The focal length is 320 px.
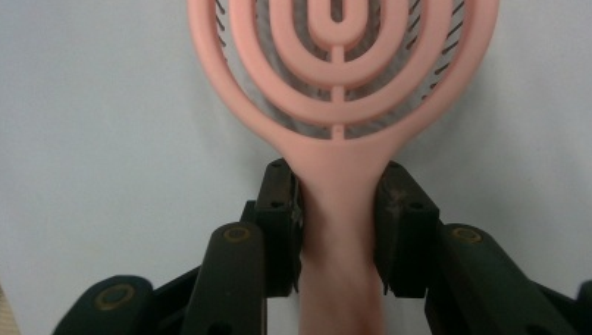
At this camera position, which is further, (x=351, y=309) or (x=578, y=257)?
(x=578, y=257)

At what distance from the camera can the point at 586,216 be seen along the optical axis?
10.8 centimetres

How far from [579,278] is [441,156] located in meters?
0.064

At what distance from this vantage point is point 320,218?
0.079 meters

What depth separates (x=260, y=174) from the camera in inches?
4.32

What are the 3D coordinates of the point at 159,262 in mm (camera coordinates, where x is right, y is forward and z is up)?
(-47, 112, -33)

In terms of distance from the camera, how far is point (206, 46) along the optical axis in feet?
0.239

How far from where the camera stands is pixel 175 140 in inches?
4.35

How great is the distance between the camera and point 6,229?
11.3 centimetres

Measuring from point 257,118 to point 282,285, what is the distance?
0.039m

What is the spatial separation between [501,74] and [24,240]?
0.576ft

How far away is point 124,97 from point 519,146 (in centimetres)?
13.7

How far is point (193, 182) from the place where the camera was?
11.1 cm

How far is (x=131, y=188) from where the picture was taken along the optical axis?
0.365 feet

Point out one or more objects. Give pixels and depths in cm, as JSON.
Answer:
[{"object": "brush", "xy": [343, 58], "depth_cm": 7.0}]

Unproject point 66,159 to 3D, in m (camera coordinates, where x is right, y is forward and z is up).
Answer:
(-0.080, 0.112, 0.003)

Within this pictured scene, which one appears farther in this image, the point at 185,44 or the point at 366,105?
the point at 185,44
